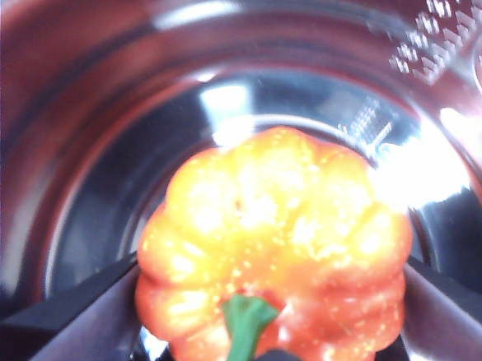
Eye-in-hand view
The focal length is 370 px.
What up/down adjustment of the end effector, in its own frame, centers it on the shiny metal inner bowl located at column 100, row 151?
a. 2.8cm down
b. 2.8cm up
b
What is the distance that the fingertips are from the pumpkin located at column 276, row 259?
a. 3.5cm
b. 2.0cm
a
how far the thin green stem located at column 243, row 333 from gripper fingers
a. 2.4cm
b. 5.0cm
c. 1.2cm
b
Checking alignment with the shiny metal inner bowl located at column 100, row 151: does the arm go left or right?
a. right
b. left
b
Measured only along the gripper's pointing direction, how far away from the fingertips is the shiny metal inner bowl located at column 100, row 151?
a. 5.8cm
b. 3.5cm
b
